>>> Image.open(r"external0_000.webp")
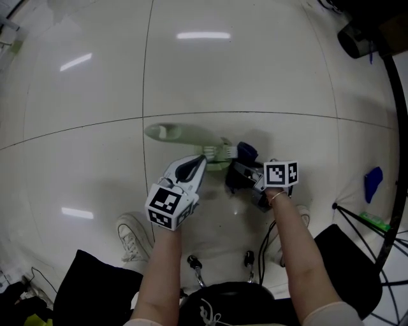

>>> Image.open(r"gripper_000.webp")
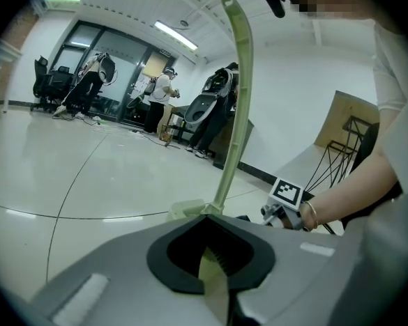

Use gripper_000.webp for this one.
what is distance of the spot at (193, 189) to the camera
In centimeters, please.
43 cm
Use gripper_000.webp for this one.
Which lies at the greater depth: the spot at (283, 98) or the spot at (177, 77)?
The spot at (177, 77)
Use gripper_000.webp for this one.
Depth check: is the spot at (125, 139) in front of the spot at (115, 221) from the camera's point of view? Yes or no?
No
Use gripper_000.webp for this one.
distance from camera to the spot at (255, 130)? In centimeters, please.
151 cm
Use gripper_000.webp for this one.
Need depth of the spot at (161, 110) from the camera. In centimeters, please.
204 cm
